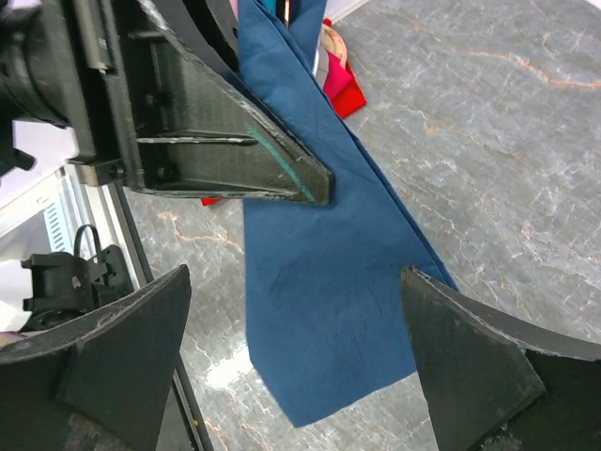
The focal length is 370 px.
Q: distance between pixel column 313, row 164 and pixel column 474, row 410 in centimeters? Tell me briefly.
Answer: Pixel column 474, row 410 lies at a distance from pixel column 313, row 164 of about 9.2 centimetres.
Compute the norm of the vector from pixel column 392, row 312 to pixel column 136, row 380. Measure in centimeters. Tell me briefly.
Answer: From pixel column 392, row 312 to pixel column 136, row 380 it is 9.2 centimetres.
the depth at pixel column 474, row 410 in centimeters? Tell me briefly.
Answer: Along the camera's viewing axis, pixel column 474, row 410 is 8.8 centimetres out.
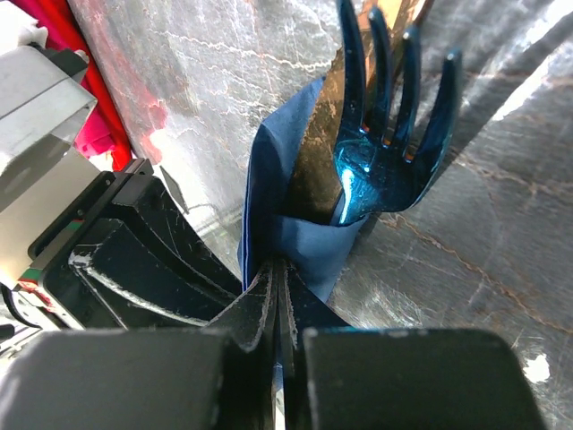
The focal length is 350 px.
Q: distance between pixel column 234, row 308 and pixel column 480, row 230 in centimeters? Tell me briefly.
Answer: Pixel column 480, row 230 lies at a distance from pixel column 234, row 308 of about 6.1 centimetres.
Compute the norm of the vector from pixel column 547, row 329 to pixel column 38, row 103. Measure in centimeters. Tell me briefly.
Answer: From pixel column 547, row 329 to pixel column 38, row 103 it is 13.6 centimetres.
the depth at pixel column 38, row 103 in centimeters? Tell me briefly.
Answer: Along the camera's viewing axis, pixel column 38, row 103 is 9.6 centimetres out.
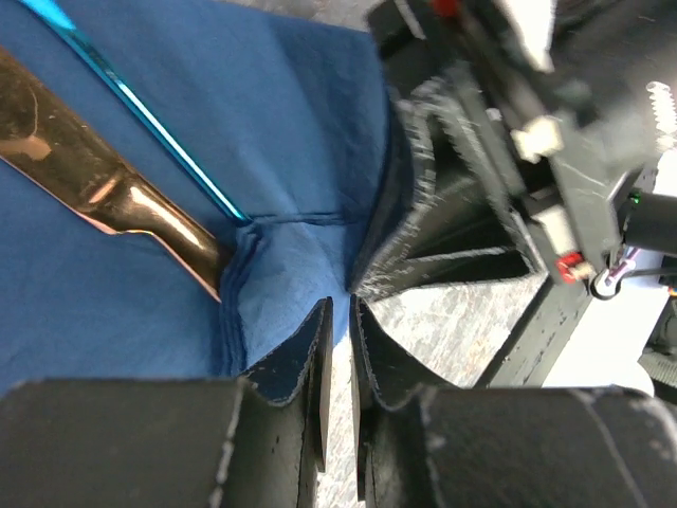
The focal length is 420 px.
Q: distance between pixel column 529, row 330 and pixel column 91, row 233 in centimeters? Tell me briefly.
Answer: Pixel column 91, row 233 lies at a distance from pixel column 529, row 330 of about 36.7 centimetres.
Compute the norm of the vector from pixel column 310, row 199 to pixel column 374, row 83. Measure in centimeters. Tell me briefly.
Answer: From pixel column 310, row 199 to pixel column 374, row 83 it is 5.7 centimetres.
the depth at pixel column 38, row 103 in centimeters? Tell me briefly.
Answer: Along the camera's viewing axis, pixel column 38, row 103 is 10.3 centimetres out.
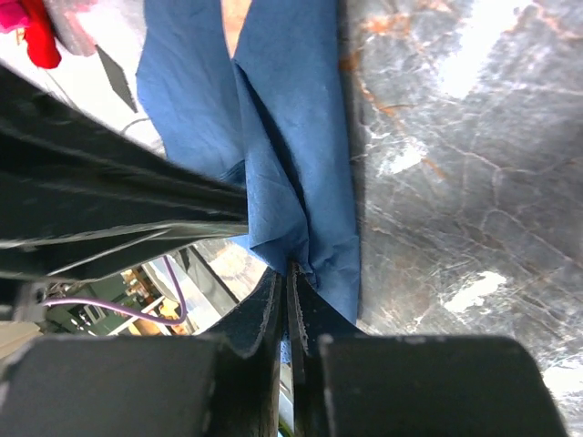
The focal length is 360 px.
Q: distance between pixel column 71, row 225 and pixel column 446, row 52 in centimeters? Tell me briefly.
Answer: Pixel column 446, row 52 lies at a distance from pixel column 71, row 225 of about 10.1 centimetres.
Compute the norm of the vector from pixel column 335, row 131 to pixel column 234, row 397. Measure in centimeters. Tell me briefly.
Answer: From pixel column 335, row 131 to pixel column 234, row 397 it is 7.5 centimetres.
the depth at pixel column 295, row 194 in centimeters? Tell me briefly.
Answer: Along the camera's viewing axis, pixel column 295, row 194 is 11.7 centimetres out.
